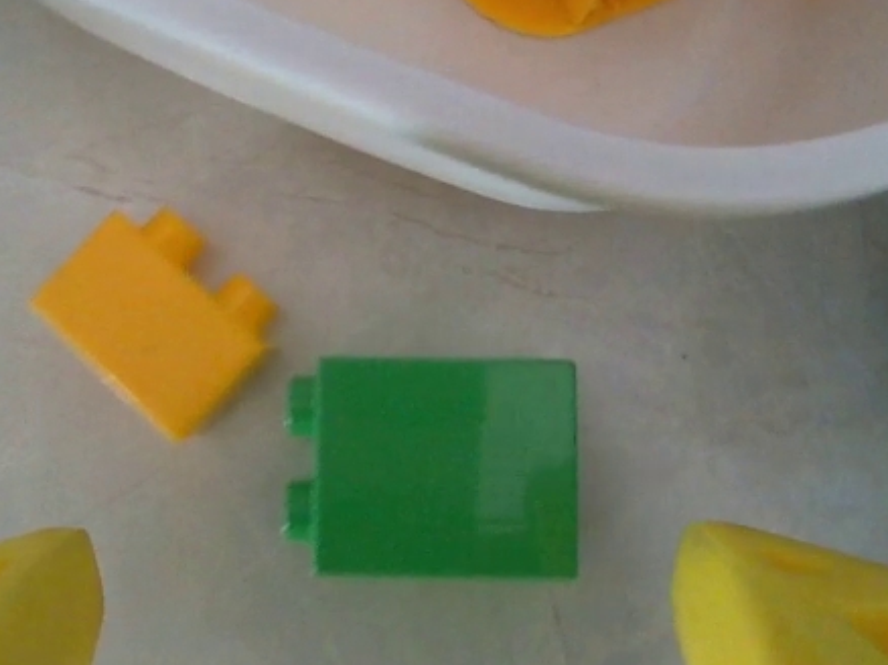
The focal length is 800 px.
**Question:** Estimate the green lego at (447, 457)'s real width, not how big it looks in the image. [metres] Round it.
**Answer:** I'd estimate 0.04 m.

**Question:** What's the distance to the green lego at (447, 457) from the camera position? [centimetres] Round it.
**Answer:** Around 12 cm.

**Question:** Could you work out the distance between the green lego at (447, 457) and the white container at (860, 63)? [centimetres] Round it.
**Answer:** approx 8 cm

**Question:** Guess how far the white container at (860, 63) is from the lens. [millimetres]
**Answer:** Close to 100 mm.

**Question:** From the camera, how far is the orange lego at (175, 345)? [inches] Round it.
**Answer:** Roughly 5 in.

